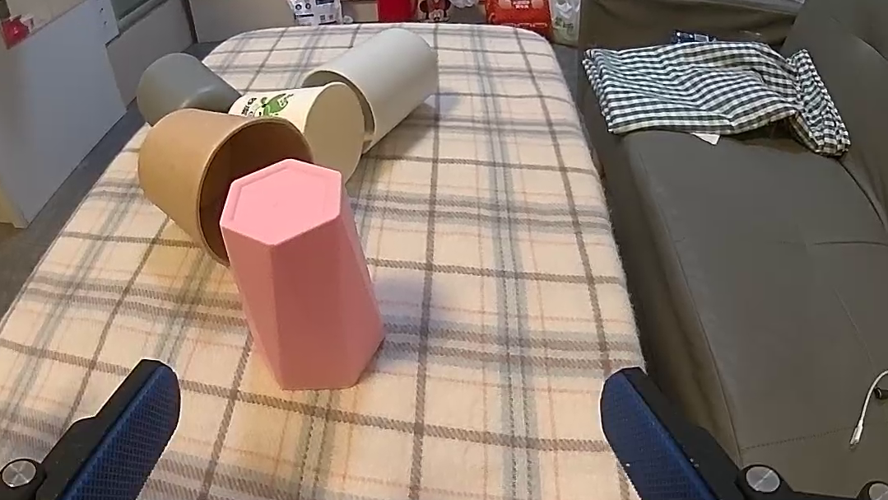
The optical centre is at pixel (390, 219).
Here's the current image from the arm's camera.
Q: where is the pink cup relative to the camera? answer as x, y, z in m, using x right, y down, z forward.
A: (-0.038, 0.002, 0.184)
